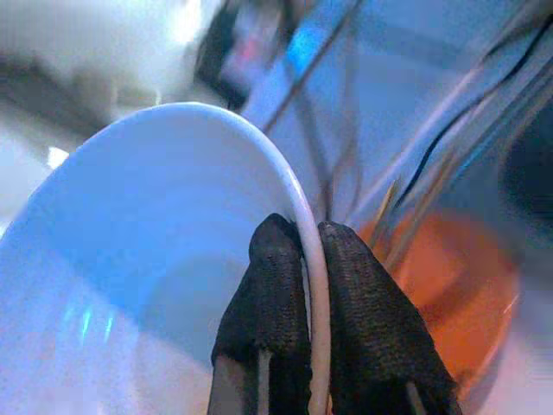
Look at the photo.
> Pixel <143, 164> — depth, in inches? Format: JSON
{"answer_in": 5.6}
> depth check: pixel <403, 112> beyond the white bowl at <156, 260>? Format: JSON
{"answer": true}
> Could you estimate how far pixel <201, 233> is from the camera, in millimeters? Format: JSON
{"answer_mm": 149}
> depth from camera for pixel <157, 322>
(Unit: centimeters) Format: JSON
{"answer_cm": 15.3}
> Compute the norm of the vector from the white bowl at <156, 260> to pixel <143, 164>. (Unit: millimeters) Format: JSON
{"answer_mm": 45}
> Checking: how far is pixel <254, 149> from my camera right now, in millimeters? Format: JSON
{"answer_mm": 97}
